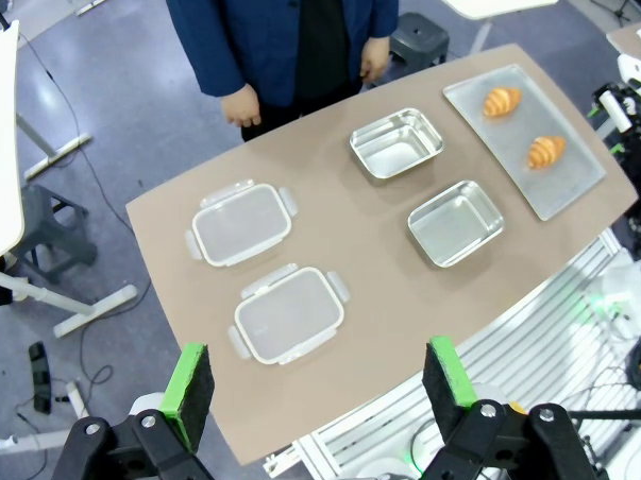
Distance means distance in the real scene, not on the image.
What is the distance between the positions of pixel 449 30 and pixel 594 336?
7.095 ft

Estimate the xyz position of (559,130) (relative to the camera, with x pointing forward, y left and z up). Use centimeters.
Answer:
(87.8, -64.9, 30.0)

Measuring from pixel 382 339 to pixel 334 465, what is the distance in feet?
1.041

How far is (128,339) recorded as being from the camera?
1.572 metres

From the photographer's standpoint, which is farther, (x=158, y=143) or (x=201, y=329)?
(x=158, y=143)

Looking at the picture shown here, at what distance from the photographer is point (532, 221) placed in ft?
2.577

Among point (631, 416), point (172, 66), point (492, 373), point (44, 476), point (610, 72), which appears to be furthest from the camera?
point (610, 72)

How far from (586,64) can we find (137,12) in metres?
3.406

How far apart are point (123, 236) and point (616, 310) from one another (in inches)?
78.17

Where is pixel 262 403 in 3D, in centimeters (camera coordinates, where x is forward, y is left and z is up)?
(65.7, 10.7, -29.8)

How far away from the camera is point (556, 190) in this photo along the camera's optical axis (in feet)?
2.670

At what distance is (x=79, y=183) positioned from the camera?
1807 mm

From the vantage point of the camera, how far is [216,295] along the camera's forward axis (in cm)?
72.1

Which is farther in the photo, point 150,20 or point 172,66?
point 150,20

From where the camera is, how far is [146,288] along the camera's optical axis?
164.6cm

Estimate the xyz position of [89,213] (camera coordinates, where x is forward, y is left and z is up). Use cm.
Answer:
(175.3, 119.6, 13.8)

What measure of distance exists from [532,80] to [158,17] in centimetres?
247.6

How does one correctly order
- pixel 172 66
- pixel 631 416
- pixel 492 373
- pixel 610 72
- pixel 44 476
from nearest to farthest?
pixel 631 416
pixel 492 373
pixel 44 476
pixel 172 66
pixel 610 72

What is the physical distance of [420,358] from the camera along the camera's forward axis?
27.10 inches

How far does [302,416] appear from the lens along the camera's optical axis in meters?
0.649

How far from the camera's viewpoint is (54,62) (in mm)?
2142

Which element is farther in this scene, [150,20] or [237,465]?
[150,20]

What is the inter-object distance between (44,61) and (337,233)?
2.872 meters
